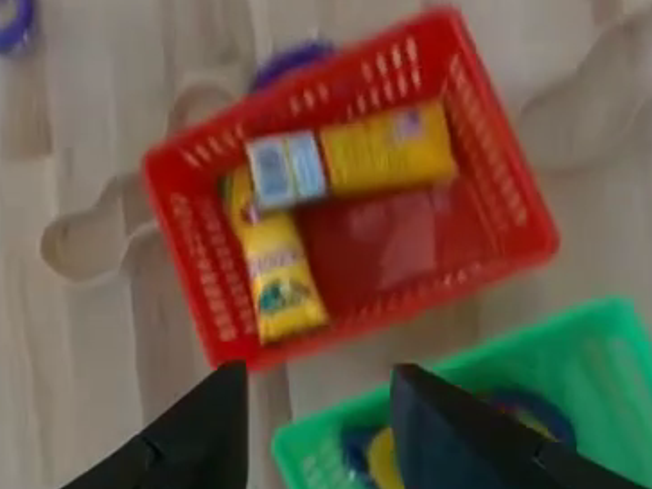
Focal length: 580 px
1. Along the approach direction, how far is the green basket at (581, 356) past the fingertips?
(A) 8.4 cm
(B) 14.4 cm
B
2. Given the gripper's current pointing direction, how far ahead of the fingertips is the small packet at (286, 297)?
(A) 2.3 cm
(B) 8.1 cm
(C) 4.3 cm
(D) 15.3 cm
D
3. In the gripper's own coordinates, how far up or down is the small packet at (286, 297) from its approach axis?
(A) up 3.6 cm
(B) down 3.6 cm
B
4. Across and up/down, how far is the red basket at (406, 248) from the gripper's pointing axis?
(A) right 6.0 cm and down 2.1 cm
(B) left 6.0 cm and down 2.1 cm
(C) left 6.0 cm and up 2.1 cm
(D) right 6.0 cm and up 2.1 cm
A
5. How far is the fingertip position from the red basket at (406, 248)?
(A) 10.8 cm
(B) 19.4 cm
B
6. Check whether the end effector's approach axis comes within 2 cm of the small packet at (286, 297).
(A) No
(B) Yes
A
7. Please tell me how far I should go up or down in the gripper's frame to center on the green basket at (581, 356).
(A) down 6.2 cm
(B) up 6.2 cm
A
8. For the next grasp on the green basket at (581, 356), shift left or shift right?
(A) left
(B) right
B
